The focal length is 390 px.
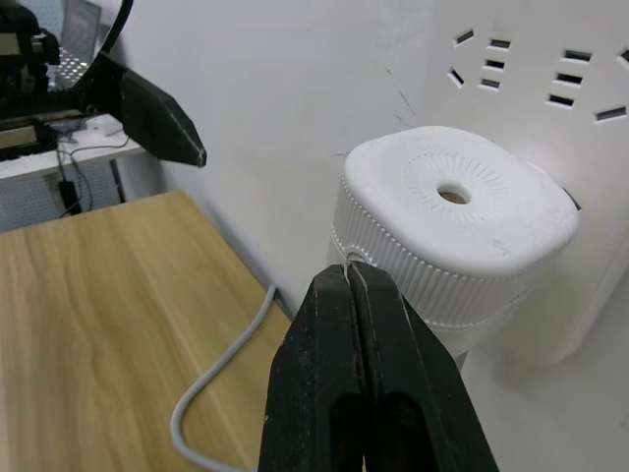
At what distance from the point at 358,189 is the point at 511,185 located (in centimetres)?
4.6

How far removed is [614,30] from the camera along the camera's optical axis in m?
0.106

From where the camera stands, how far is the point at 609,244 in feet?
0.408

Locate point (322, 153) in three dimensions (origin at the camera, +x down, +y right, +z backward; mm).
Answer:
(-63, 6, -290)

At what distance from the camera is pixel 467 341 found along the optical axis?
0.348 feet

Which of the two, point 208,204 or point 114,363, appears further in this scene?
point 208,204

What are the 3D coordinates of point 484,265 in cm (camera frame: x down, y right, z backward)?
(0.7, 3.9, -8.8)

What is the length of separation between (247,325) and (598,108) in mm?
329

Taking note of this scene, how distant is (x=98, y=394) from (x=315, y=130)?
0.902 feet

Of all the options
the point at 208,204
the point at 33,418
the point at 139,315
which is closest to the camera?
the point at 33,418

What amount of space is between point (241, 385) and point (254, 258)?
190 millimetres

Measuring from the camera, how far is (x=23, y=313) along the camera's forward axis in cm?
38.0

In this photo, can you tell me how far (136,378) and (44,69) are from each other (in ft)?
0.833

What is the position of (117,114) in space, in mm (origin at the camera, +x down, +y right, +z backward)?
(-59, -94, -181)

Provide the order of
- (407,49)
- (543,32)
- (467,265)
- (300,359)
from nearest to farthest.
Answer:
(300,359)
(467,265)
(543,32)
(407,49)

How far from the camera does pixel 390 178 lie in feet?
0.350

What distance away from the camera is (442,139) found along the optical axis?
119mm

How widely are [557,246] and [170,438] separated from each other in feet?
0.961

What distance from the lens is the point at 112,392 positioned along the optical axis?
1.022ft

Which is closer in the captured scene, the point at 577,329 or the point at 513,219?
the point at 513,219

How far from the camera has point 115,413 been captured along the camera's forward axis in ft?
0.974

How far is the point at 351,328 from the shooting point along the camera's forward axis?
68 millimetres

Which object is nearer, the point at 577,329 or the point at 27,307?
the point at 577,329
